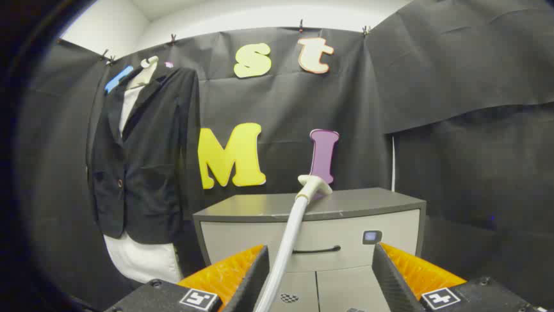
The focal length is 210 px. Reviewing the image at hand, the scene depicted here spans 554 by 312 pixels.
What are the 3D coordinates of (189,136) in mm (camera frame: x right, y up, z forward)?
(-263, 66, 570)

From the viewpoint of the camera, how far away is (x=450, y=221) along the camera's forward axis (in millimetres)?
493

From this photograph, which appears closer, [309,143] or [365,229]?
[365,229]

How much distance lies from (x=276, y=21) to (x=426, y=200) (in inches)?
54.07

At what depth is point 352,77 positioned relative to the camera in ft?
3.199

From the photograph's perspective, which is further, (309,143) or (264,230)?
(309,143)

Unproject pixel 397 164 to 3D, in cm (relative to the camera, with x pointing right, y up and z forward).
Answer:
(55.9, -4.0, 85.1)

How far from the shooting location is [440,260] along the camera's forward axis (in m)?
0.498

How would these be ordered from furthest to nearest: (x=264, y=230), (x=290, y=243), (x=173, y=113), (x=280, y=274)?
1. (x=173, y=113)
2. (x=264, y=230)
3. (x=290, y=243)
4. (x=280, y=274)

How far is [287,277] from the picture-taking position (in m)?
0.410

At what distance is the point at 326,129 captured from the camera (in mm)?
995

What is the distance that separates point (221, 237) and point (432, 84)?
0.852 meters

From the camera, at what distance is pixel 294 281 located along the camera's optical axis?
0.408 m

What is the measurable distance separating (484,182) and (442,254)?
37.8 cm

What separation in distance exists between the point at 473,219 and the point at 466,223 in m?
0.038

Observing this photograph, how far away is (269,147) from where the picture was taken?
959mm

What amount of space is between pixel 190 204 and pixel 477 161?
0.851 meters

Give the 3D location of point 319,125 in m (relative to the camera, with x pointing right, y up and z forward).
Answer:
(0.206, 0.171, 0.988)

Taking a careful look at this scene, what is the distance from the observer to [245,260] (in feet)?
0.401

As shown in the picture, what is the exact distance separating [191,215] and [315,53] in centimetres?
102.5

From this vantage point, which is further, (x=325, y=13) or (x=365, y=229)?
(x=325, y=13)

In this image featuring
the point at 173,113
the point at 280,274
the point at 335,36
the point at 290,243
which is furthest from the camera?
the point at 335,36

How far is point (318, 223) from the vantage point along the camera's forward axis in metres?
0.401
